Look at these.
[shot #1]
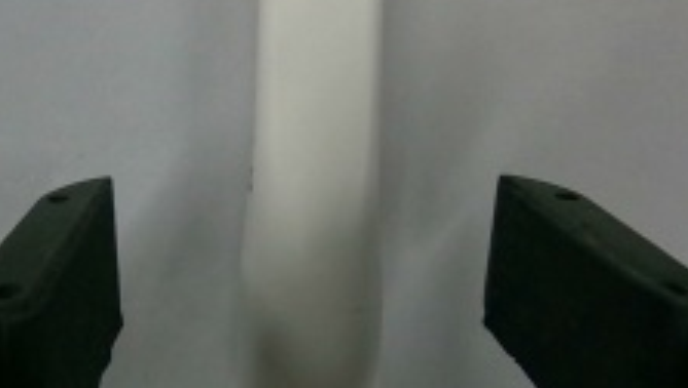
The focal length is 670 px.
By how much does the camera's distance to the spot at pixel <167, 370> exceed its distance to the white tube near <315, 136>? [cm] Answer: 2
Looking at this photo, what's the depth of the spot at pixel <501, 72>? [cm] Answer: 14
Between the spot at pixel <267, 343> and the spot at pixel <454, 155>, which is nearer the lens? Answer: spot at pixel <267, 343>
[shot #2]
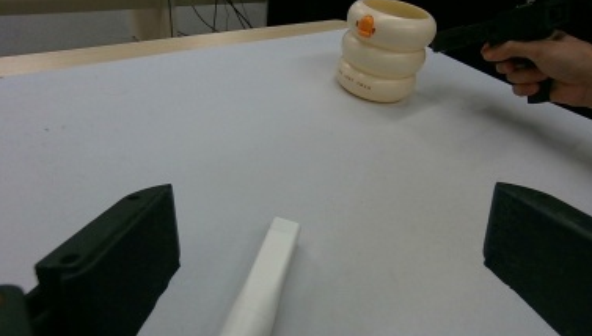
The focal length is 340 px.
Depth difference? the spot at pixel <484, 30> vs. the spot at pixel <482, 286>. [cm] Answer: 14
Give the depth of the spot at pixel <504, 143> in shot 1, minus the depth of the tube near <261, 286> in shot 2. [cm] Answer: -6
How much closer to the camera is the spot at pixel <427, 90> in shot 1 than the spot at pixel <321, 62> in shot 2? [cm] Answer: 36
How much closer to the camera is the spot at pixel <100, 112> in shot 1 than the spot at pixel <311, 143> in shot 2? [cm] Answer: 21
